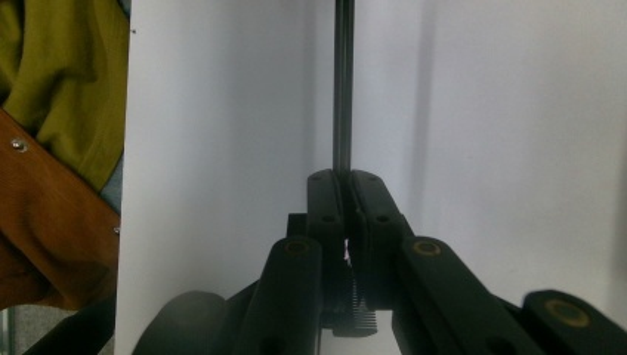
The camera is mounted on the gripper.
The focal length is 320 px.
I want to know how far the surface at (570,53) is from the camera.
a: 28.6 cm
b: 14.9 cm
b
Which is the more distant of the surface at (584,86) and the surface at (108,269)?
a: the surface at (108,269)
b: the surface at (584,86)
a
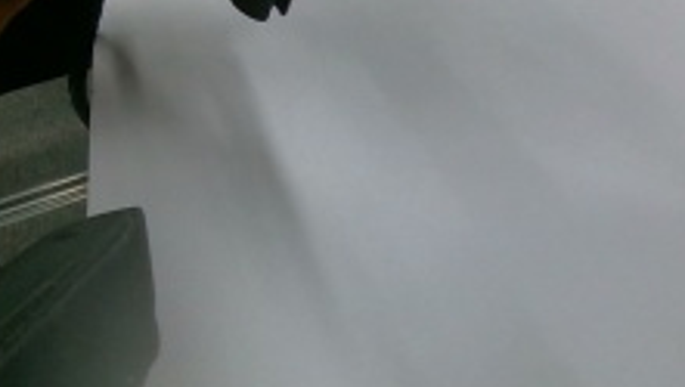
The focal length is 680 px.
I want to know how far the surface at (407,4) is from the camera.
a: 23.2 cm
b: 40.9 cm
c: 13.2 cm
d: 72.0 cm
b
